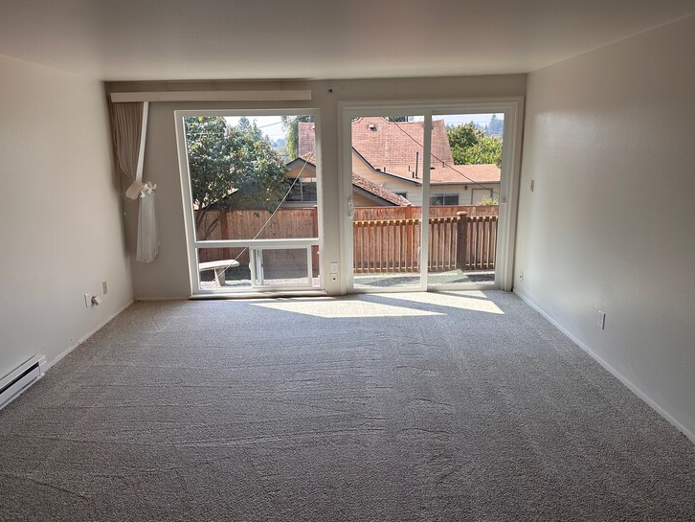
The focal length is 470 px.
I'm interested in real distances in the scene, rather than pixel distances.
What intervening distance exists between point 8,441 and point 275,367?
5.01 ft

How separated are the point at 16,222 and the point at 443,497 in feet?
9.88

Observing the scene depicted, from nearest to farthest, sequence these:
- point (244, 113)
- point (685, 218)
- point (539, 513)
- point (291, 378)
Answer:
point (539, 513) → point (685, 218) → point (291, 378) → point (244, 113)

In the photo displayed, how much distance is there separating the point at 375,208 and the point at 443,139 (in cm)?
98

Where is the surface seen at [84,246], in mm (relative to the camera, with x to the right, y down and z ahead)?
(-2166, -117, 3861)

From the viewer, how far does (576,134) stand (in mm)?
3537

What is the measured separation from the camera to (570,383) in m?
2.97

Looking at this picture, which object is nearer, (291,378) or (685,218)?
(685,218)

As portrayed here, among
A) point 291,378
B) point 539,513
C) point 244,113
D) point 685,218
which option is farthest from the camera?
point 244,113

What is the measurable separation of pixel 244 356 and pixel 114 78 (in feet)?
8.85

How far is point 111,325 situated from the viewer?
4155mm

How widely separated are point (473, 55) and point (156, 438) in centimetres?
319

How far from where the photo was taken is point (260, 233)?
4.92m

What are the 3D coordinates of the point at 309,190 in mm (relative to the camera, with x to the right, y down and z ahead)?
(-391, -732, 4852)

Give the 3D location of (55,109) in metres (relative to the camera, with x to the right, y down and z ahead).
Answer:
(-2.18, -1.13, 3.50)

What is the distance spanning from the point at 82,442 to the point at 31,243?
4.88 feet

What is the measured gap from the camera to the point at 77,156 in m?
3.80

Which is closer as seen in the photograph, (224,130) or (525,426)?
(525,426)

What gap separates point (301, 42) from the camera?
2.81 meters

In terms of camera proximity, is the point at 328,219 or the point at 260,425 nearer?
the point at 260,425

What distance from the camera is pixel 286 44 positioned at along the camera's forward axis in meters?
2.85

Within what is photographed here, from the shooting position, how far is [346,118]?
4.63m

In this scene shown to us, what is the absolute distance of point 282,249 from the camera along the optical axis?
16.3ft
